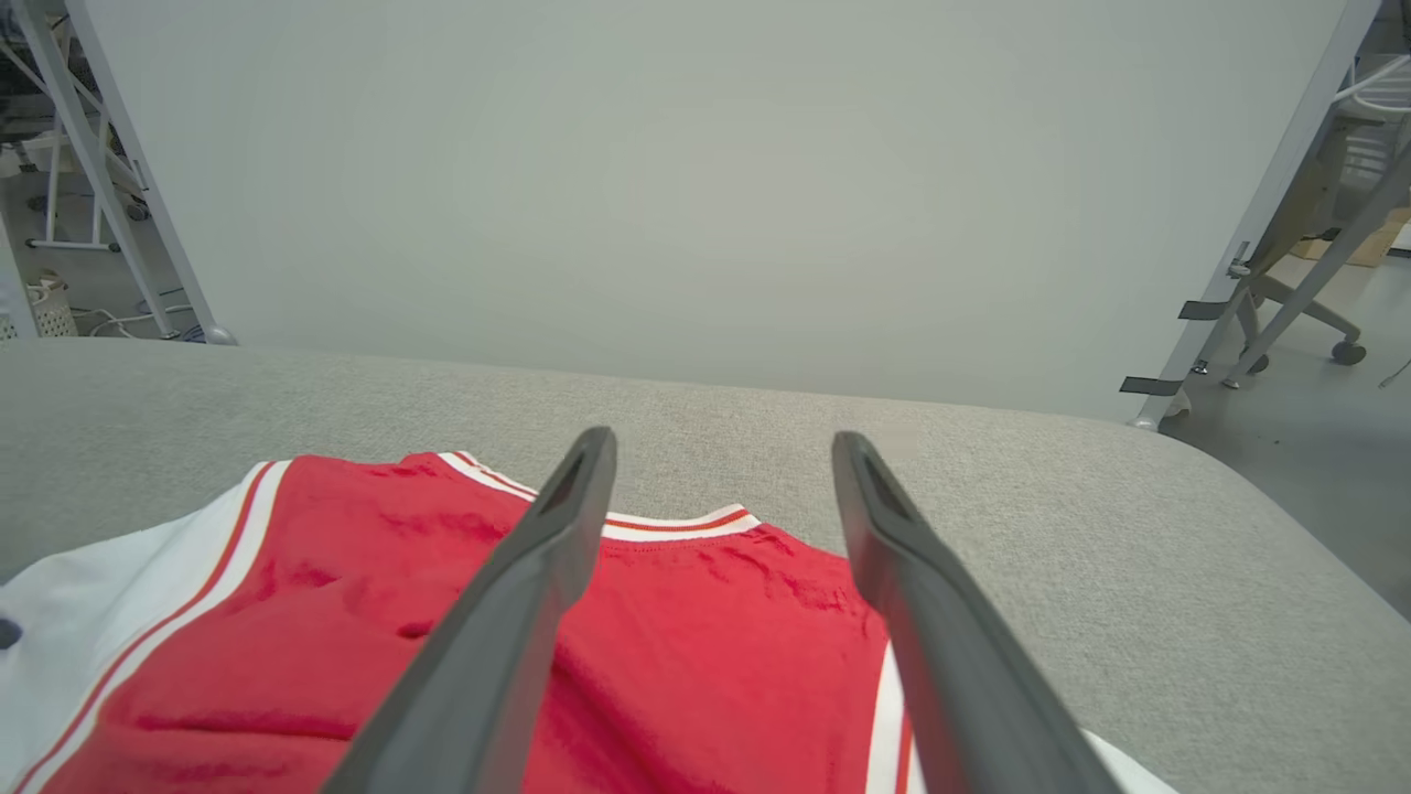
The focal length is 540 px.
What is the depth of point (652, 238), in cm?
57.5
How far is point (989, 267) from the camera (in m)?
0.55
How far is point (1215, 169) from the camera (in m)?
0.48
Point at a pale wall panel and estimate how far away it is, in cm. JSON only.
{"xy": [706, 188], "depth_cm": 54.2}
